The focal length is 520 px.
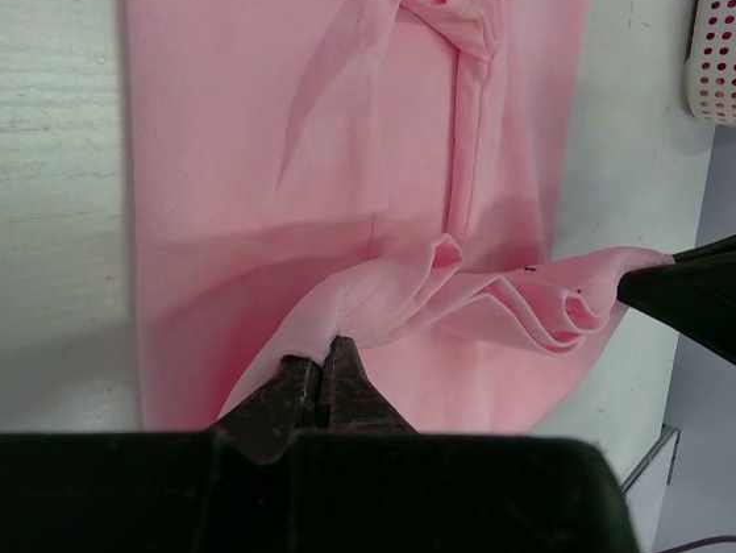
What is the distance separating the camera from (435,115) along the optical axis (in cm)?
22.9

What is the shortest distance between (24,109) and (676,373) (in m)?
0.787

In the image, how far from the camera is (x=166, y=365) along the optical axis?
0.160 metres

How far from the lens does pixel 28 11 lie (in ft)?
0.389

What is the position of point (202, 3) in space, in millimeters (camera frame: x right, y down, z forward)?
(-48, -78, 147)

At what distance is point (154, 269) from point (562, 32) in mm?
260

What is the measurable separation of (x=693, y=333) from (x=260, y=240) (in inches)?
8.66

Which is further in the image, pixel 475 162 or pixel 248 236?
pixel 475 162

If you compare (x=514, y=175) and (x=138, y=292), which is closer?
(x=138, y=292)

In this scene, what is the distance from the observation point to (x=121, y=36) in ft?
0.441

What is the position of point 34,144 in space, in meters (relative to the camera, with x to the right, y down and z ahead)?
(-0.082, -0.033, 0.124)

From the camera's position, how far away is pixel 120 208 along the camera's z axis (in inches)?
5.59

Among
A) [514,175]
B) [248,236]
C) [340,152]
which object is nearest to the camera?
[248,236]

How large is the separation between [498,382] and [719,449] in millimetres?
617

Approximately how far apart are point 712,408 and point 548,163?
1.866 ft

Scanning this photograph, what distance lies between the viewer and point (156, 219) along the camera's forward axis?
149 millimetres

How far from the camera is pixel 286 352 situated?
0.126m

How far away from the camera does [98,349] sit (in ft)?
0.474

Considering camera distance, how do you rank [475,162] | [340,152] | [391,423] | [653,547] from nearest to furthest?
1. [391,423]
2. [340,152]
3. [475,162]
4. [653,547]

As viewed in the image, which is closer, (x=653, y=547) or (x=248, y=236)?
(x=248, y=236)

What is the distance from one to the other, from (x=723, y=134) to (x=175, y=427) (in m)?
0.680

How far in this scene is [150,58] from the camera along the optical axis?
14.0 centimetres

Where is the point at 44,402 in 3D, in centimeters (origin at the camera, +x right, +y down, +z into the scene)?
(-8.9, 3.5, 13.6)
